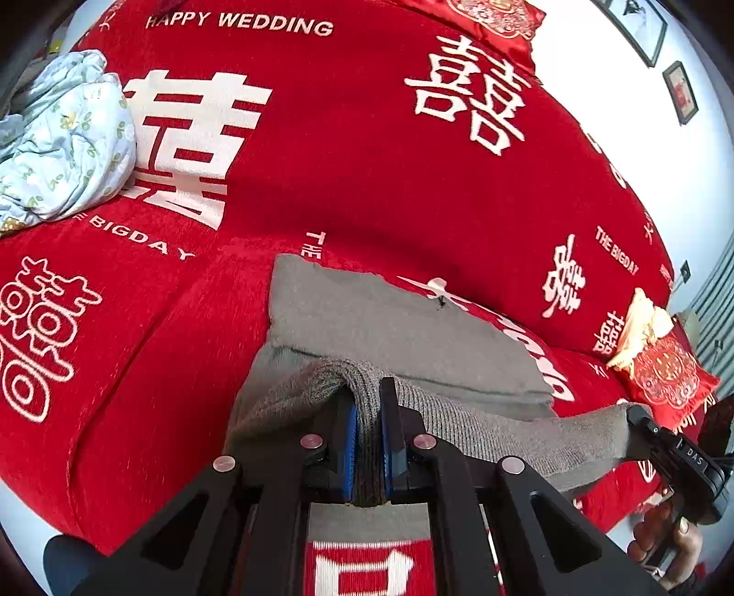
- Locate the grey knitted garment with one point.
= (404, 329)
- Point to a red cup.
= No red cup visible.
